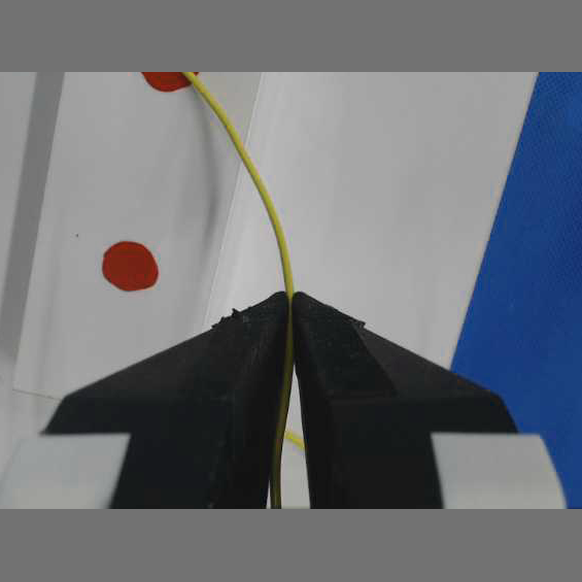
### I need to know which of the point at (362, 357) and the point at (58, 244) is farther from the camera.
The point at (58, 244).

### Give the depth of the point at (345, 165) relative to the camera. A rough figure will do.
About 22 centimetres.

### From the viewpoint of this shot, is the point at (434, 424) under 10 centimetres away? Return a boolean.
True

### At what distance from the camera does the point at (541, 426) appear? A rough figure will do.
About 25 centimetres.

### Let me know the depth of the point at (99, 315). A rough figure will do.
About 20 centimetres.

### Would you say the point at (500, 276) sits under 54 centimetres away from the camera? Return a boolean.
True

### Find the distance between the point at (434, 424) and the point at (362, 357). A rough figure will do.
About 3 centimetres.

